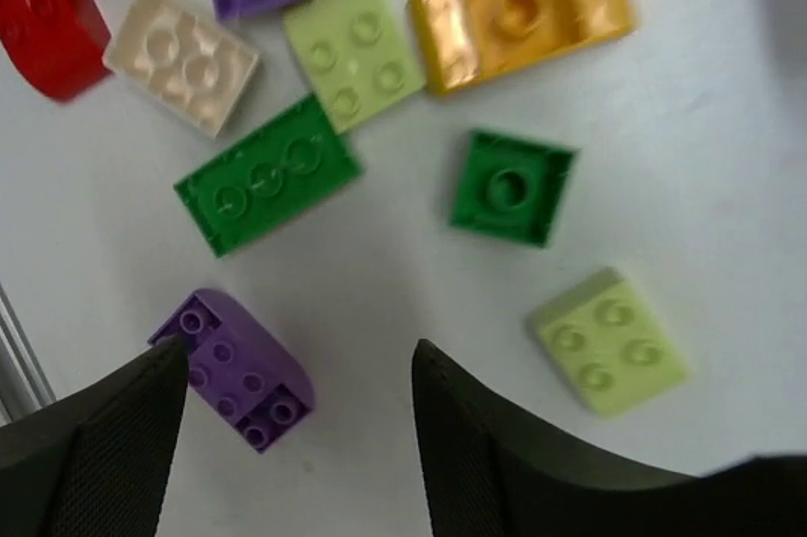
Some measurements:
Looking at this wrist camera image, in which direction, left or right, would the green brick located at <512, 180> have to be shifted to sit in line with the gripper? left
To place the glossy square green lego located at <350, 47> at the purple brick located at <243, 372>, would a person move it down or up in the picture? down
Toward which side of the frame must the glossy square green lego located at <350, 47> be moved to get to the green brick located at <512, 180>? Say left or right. right
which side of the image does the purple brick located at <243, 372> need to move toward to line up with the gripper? right
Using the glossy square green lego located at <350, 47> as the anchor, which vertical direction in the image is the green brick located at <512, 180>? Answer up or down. down
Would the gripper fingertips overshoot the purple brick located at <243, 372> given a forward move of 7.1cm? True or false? true
